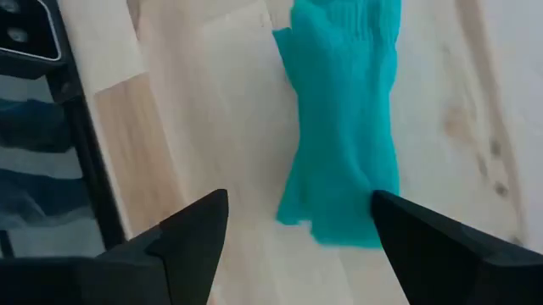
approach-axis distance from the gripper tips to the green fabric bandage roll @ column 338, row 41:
1.2 centimetres.
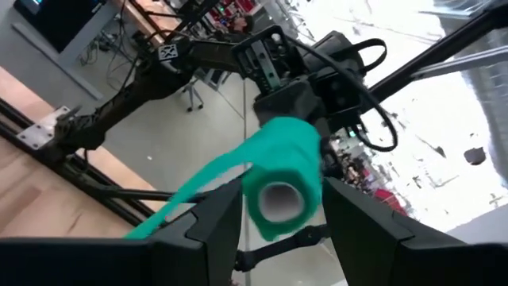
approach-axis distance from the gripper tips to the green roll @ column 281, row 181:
2.7 centimetres.
